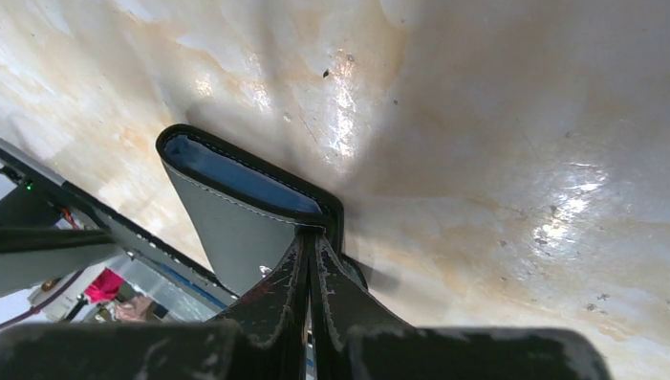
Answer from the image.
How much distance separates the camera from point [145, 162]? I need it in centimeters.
It's 22.3 centimeters away.
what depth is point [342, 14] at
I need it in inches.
Depth: 3.2 inches.
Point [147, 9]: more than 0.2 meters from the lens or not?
No.
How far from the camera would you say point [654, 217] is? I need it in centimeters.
It's about 7.9 centimeters away.
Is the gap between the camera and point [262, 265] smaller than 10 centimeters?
No.
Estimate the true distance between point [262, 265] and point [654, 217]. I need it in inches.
They're about 5.5 inches apart.
